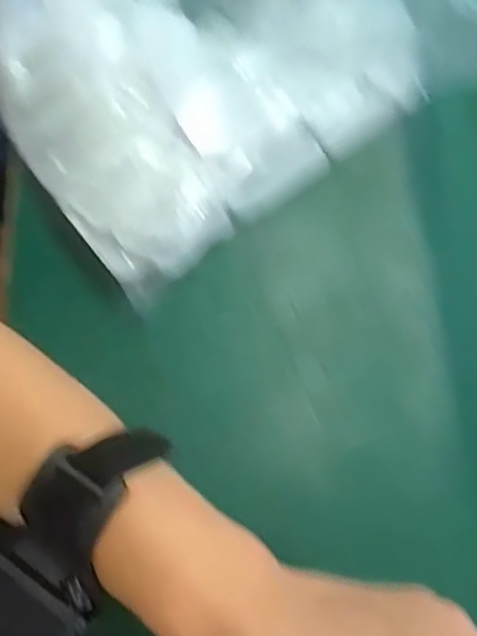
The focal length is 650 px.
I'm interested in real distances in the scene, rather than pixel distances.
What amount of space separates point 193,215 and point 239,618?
0.695ft

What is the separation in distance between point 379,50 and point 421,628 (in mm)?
322

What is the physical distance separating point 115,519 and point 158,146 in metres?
0.209

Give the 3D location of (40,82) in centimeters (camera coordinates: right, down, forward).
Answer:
(-11.5, -13.7, 36.2)

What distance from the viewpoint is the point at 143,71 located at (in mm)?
368

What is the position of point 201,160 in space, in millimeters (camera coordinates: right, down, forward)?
(-22, -88, 361)

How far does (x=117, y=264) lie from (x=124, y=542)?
0.169 metres

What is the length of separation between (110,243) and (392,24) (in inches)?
8.41

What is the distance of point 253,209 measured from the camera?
1.256 feet

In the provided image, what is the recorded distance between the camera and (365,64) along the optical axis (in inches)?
16.30

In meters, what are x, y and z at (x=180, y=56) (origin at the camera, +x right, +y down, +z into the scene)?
(-0.037, -0.159, 0.392)

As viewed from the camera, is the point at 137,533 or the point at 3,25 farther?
the point at 3,25

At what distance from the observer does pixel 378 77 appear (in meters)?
0.418

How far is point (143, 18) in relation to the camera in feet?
1.293

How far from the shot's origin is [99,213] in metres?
0.357

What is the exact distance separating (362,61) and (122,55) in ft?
0.492

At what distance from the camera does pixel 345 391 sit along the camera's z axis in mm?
390

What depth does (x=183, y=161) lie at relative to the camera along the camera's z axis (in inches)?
14.20

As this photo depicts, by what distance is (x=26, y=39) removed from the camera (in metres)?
0.360
